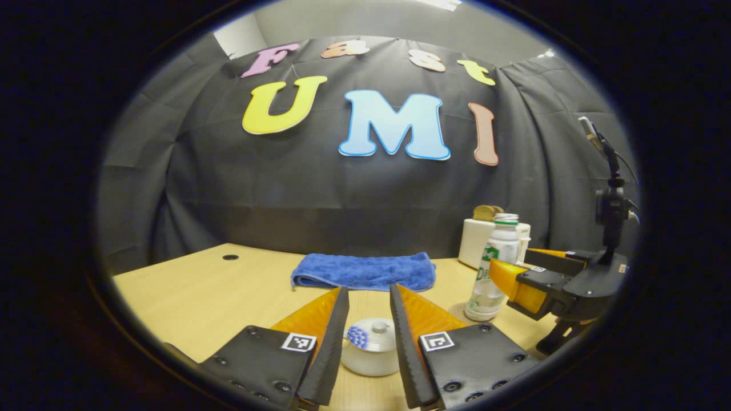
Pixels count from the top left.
**Question:** depth from camera for the surface at column 308, row 209
No need to be exact. Don't use digits.
**Answer:** sixty centimetres

**Question:** How much distance separates the camera from the surface at column 370, row 169? No need to be exact. Don't use digits.
**Answer:** sixty centimetres

**Question:** From where this photo was taken, how far away is the surface at column 292, row 231? No need to be exact. Don't use digits.
**Answer:** sixty centimetres

**Question:** Find the distance between the surface at column 306, row 244 and the camera. No need to be exact. Don't use digits.
**Answer:** sixty-one centimetres

